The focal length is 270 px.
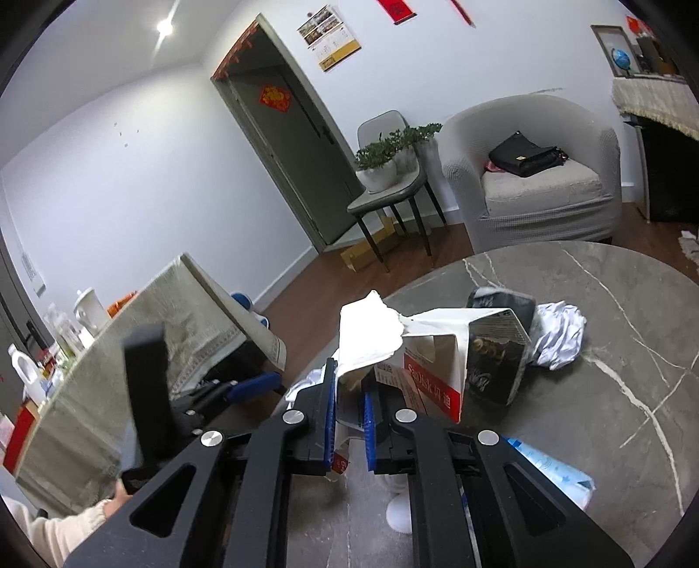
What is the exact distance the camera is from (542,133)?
2.594ft

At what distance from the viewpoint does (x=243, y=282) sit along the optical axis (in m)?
2.004

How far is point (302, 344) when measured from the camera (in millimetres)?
1381

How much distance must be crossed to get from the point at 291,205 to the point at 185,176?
1.005 metres

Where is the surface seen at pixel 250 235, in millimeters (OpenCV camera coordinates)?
(-800, -476, 2037)

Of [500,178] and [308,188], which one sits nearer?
[500,178]

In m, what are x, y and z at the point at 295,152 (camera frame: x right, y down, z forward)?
(-0.509, -1.343, 2.256)

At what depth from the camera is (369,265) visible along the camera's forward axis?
1745 mm

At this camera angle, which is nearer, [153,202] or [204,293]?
[204,293]

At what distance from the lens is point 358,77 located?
1.227 metres

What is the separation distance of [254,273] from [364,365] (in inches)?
83.58

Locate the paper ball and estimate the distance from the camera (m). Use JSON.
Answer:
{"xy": [559, 334], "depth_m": 0.136}

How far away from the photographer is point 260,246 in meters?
2.107

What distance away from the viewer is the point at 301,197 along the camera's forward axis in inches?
91.75

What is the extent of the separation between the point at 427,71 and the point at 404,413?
5.276 feet

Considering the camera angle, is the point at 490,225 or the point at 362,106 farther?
the point at 362,106

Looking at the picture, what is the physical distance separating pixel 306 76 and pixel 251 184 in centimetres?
102.7

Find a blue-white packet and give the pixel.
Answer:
(555, 474)

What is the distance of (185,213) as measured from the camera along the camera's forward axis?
163.8 cm
